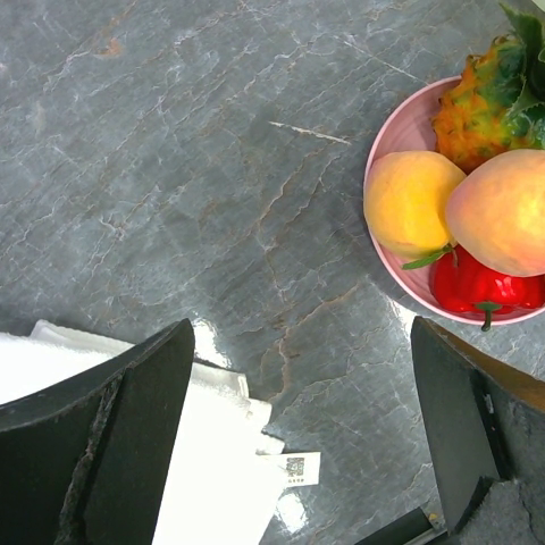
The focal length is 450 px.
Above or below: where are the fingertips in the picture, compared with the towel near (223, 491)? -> Above
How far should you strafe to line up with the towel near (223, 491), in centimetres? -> Left by 5.5 centimetres
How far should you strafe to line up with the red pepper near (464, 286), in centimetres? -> Right by 11.3 centimetres
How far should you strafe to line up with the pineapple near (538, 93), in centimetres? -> Right by 13.5 centimetres
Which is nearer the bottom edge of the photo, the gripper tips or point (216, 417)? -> Point (216, 417)
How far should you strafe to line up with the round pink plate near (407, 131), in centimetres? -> Right by 8.4 centimetres
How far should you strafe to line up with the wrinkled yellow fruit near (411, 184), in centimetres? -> Right by 7.0 centimetres
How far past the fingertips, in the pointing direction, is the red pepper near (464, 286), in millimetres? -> ~110 millimetres
